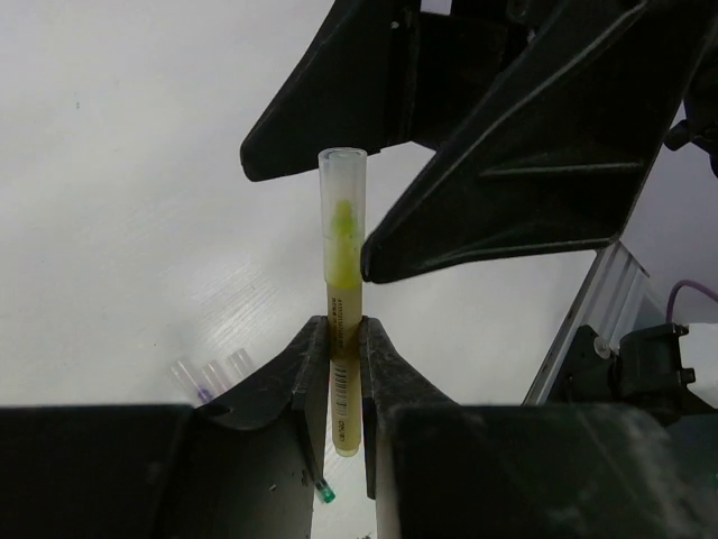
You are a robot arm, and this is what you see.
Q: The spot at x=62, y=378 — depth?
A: 11.8 inches.
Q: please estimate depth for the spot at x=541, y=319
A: 21.5 inches.
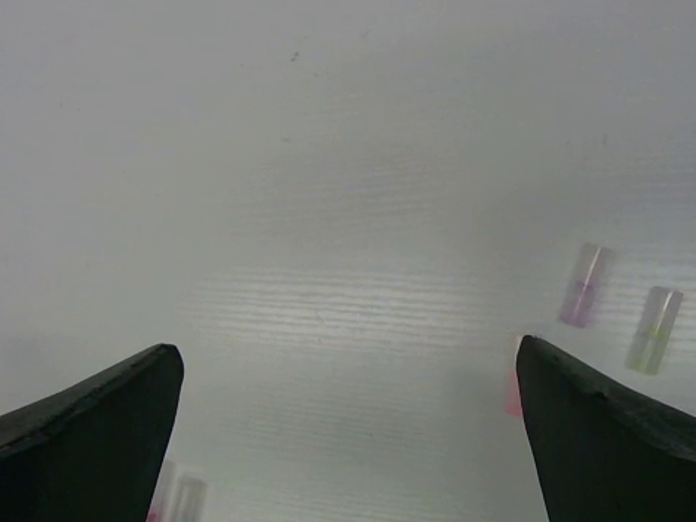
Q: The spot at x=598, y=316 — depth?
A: 10.4 inches.
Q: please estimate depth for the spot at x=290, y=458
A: 12.4 inches.
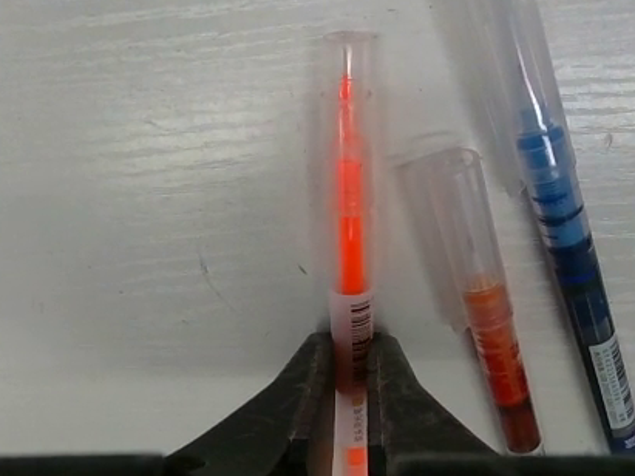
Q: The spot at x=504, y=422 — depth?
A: 5.9 inches.
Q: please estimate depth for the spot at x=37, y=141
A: 5.0 inches.
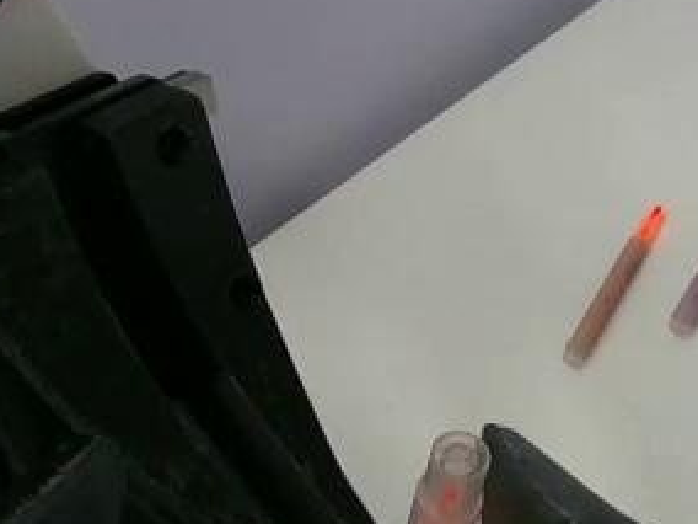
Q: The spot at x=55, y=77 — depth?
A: 7.7 inches.
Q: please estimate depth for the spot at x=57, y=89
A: 7.7 inches.
